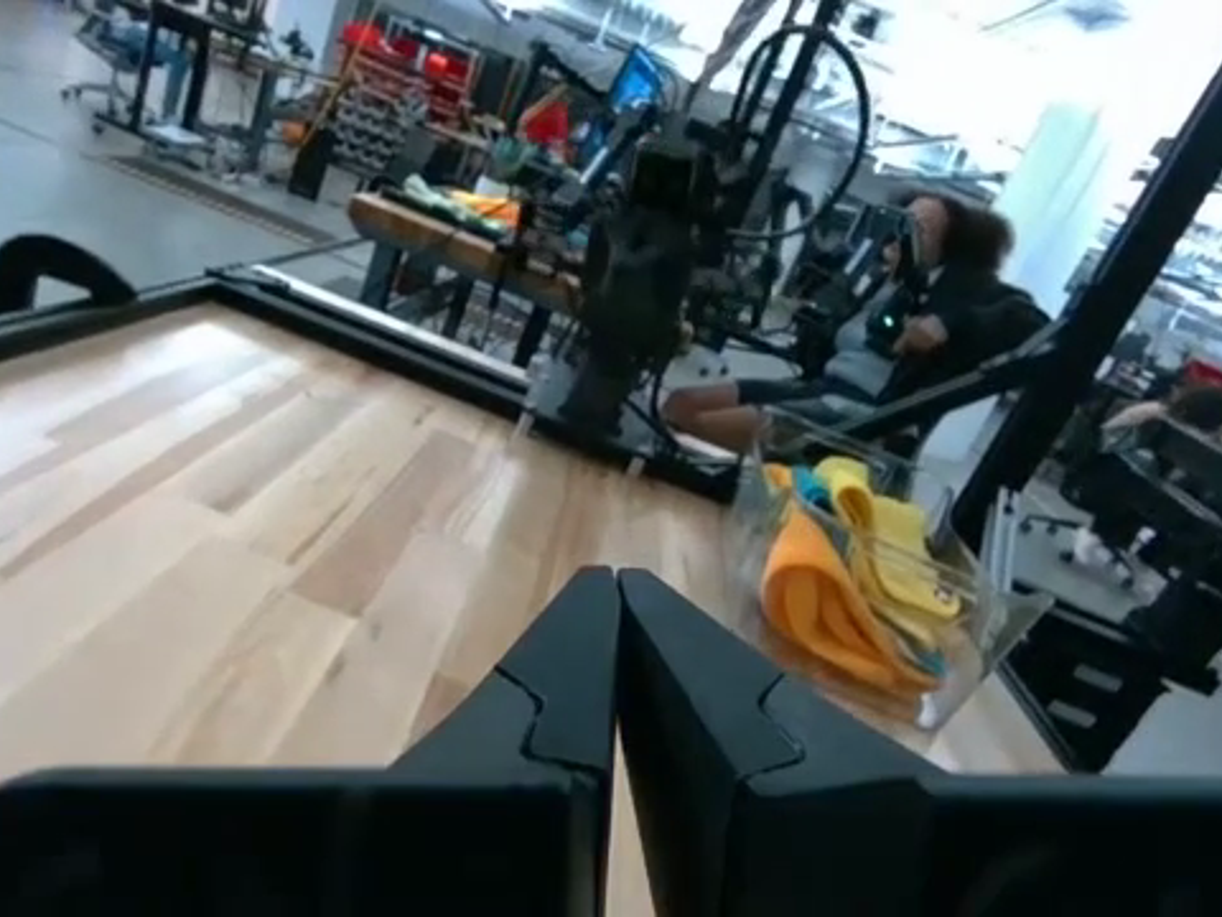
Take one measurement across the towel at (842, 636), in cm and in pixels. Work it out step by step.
Physical size: about 11.7 cm
Edges: (772, 546), (885, 691)
Size in pixels = sqrt((885 - 772)^2 + (691 - 546)^2) = 184 px
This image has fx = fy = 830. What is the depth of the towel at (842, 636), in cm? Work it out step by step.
Depth = focal length * physical size / size in pixels = 830 * 11.7 / 184 = 52.8 cm
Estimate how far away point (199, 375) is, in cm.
60.2
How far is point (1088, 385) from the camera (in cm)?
69.6
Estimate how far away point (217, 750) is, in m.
0.306
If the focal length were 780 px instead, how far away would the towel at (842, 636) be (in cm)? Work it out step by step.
Depth = focal length * physical size / size in pixels = 780 * 11.7 / 184 = 49.6 cm
